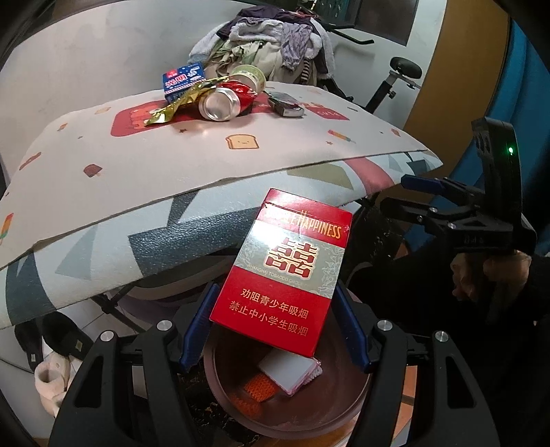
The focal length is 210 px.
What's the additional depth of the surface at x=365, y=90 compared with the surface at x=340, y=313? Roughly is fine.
around 1.11m
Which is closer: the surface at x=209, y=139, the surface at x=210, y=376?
the surface at x=210, y=376
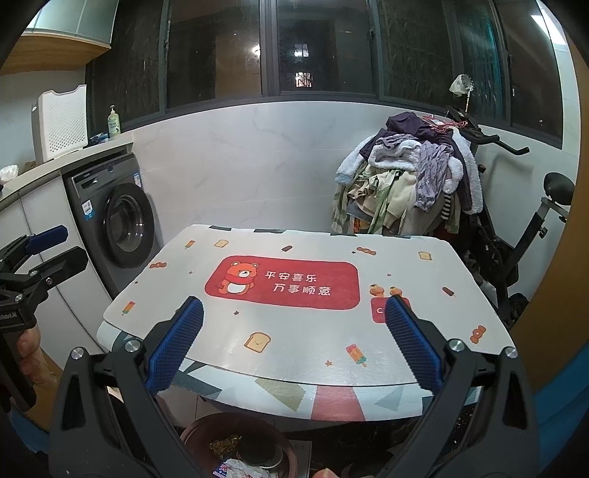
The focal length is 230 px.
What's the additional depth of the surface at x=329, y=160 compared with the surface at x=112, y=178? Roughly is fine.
around 0.42m
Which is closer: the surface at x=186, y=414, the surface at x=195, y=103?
the surface at x=186, y=414
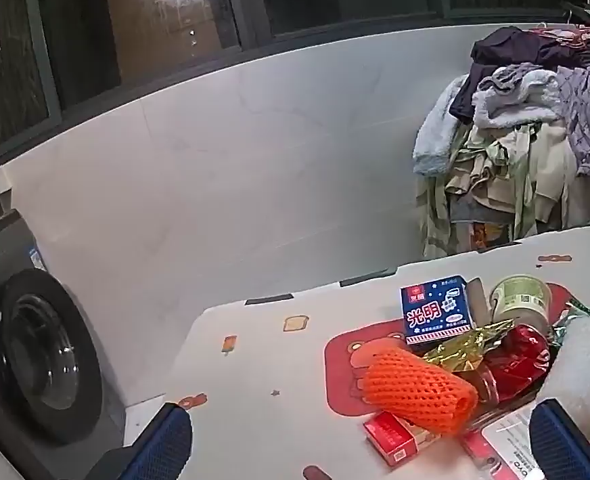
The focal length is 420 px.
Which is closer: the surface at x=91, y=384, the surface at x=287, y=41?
the surface at x=91, y=384
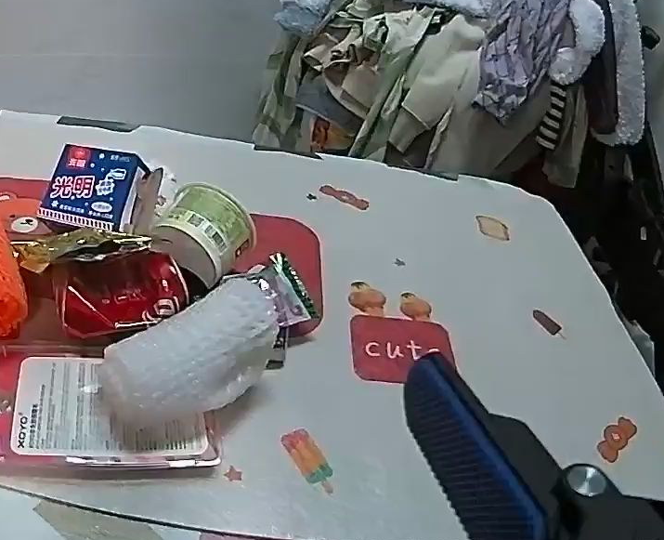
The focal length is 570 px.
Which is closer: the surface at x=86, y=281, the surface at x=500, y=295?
the surface at x=86, y=281
